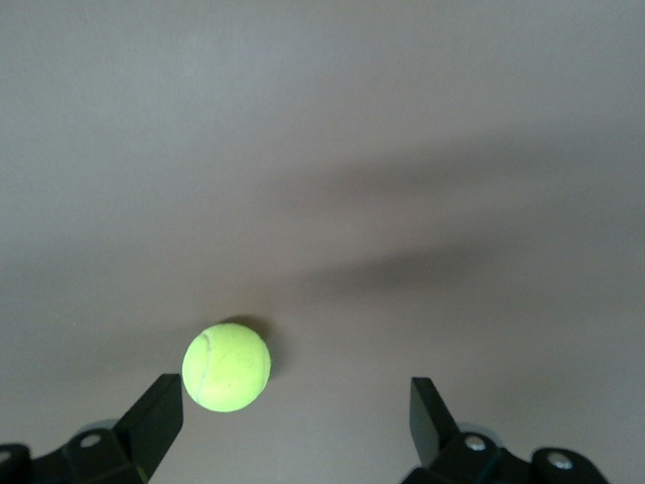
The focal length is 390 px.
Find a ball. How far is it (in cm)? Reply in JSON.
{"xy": [227, 360], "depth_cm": 27.9}
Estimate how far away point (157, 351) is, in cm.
34.5
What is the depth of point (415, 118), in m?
0.292
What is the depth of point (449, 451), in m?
0.103
